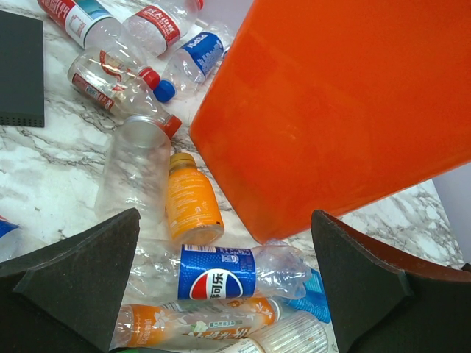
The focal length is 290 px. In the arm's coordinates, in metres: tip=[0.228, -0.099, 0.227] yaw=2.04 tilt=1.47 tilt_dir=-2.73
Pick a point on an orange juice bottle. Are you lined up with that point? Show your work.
Orange juice bottle: at (195, 220)
Where the gripper would land if lowered straight down: (138, 287)
Offset right in the picture ≈ 0.042 m
Offset up in the picture ≈ 0.070 m
Picture right, in the arm's axes = (cos(yaw), sin(yaw)) = (cos(2.04), sin(2.04)) = (-0.452, 0.892)
Picture up, in the arm's axes = (-sin(yaw), cos(yaw)) = (-0.892, -0.452)
Move = offset right × picture right + offset up × picture up = 0.042 × (-0.452, 0.892) + 0.070 × (-0.892, -0.452) = (-0.081, 0.006) m
New position = tip + move = (0.228, -0.099) + (-0.081, 0.006) = (0.147, -0.093) m
Distance to move = √((-0.081)² + 0.006²) = 0.081 m
Lined up (within 0.02 m)? 0.081 ≥ 0.02, so no
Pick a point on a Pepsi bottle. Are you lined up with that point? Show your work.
Pepsi bottle: at (169, 271)
Where the gripper would land if lowered straight down: (138, 287)
Offset right in the picture ≈ 0.023 m
Offset up in the picture ≈ 0.015 m
Picture right, in the arm's axes = (cos(yaw), sin(yaw)) = (cos(2.04), sin(2.04)) = (-0.452, 0.892)
Picture up, in the arm's axes = (-sin(yaw), cos(yaw)) = (-0.892, -0.452)
Move = offset right × picture right + offset up × picture up = 0.023 × (-0.452, 0.892) + 0.015 × (-0.892, -0.452) = (-0.024, 0.014) m
New position = tip + move = (0.228, -0.099) + (-0.024, 0.014) = (0.204, -0.085) m
Distance to move = √((-0.024)² + 0.014²) = 0.028 m
Lined up (within 0.02 m)? 0.028 ≥ 0.02, so no
